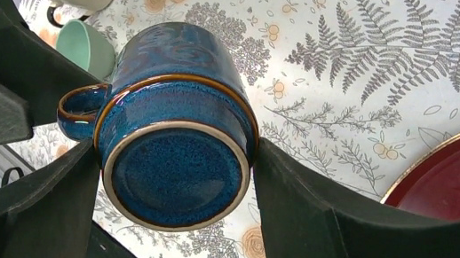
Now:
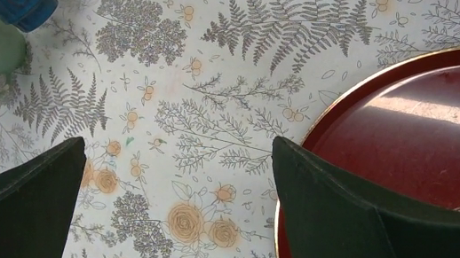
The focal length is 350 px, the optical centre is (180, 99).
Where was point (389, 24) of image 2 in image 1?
out of view
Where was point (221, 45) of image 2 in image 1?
[307, 69]
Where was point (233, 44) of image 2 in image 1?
[320, 68]
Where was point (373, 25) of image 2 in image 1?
out of view
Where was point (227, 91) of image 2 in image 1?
[311, 118]
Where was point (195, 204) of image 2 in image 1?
hidden
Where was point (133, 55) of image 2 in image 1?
hidden
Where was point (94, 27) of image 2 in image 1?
hidden
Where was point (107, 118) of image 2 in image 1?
hidden
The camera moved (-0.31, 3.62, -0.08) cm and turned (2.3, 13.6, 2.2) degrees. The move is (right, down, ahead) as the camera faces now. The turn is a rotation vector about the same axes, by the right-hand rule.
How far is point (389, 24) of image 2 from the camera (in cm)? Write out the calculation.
Same point in image 1: out of view, so can't triangulate
Depth ≈ 29.2 cm
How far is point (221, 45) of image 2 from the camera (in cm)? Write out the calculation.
Same point in image 1: (307, 69)
Lens distortion: small
Without the rotation = (307, 69) rotated by (-2.3, -13.6, -2.2) degrees = (218, 81)
Parallax in y = 81 − 45 = 36 px
Pixels from centre = 81 − 99 = -18 px
Depth = (focal length × move down − pixels from centre × move ahead) ÷ parallax = (350 × 3.62 − (-18) × (-0.08)) ÷ 36 = (1267 − 1.44) ÷ 36 = 1265.56 ÷ 36 = 35.2 cm
